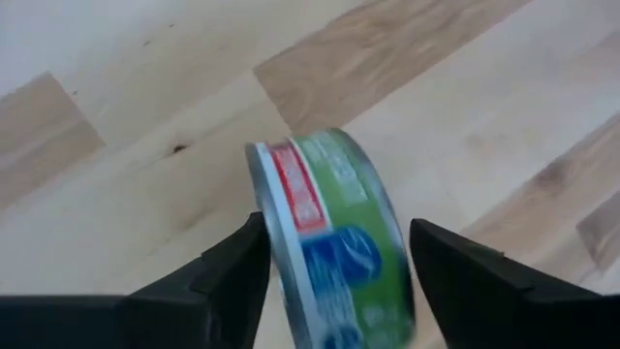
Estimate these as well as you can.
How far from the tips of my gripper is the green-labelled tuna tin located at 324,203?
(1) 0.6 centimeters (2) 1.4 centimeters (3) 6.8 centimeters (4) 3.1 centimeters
4
